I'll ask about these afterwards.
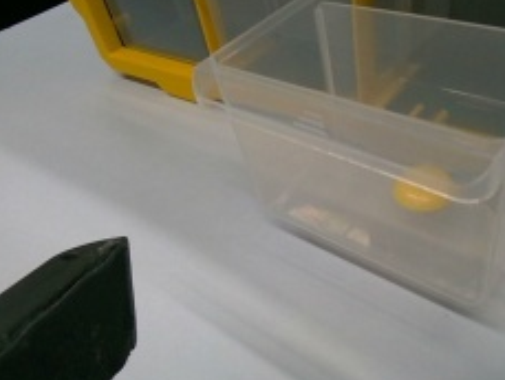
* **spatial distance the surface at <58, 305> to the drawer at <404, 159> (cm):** 10.0
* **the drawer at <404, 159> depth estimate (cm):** 13.5
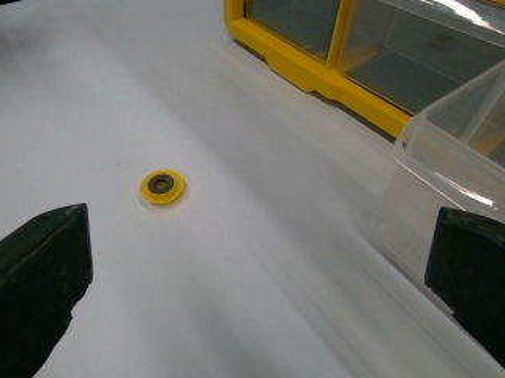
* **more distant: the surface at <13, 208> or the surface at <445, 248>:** surface at <13, 208>
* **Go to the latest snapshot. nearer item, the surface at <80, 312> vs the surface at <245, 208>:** surface at <80, 312>
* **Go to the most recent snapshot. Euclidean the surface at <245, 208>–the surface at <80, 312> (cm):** 11.5
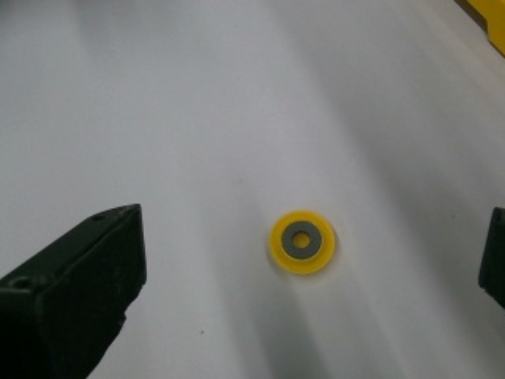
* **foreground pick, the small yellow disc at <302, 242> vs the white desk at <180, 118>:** small yellow disc
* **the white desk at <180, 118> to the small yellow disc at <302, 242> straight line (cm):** 10.2
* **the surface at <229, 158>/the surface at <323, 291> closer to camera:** surface at <323, 291>
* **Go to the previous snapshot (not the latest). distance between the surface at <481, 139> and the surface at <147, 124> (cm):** 22.7
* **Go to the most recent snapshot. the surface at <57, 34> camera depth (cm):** 24.7
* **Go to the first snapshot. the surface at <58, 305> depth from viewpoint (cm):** 7.0
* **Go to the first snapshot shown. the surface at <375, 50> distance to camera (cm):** 21.3
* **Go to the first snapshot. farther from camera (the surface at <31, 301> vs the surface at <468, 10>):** surface at <468, 10>
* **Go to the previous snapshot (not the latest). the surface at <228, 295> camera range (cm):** 18.9
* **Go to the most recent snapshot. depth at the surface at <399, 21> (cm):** 21.5
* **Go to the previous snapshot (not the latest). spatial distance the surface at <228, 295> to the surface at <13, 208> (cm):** 15.8
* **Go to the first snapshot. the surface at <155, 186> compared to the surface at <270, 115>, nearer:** surface at <270, 115>
